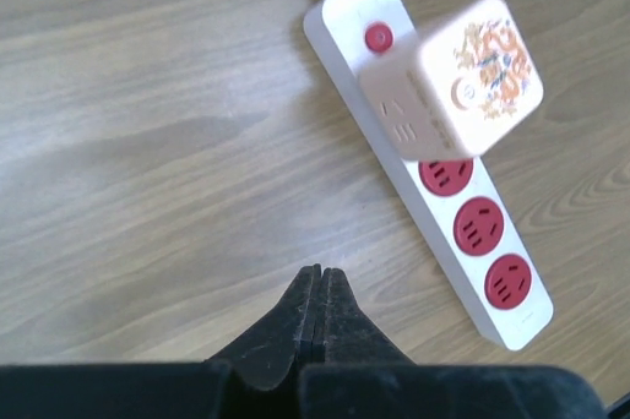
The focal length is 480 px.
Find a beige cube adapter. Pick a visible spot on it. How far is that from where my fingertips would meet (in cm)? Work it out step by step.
Where the fingertips would meet: at (322, 276), depth: about 14.9 cm
Beige cube adapter: at (449, 91), depth: about 20.0 cm
Ahead = object depth - fingertip depth = 20.0 - 14.9 = 5.1 cm
Right of the fingertips: about 5.1 cm
Down from the fingertips: about -7.2 cm
Distance = sqrt(ahead^2 + right^2 + down^2) = sqrt(5.1^2 + 5.1^2 + (-7.2)^2) = 10.2 cm
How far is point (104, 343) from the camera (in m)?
0.24
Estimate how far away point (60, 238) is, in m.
0.23
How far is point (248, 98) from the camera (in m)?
0.26
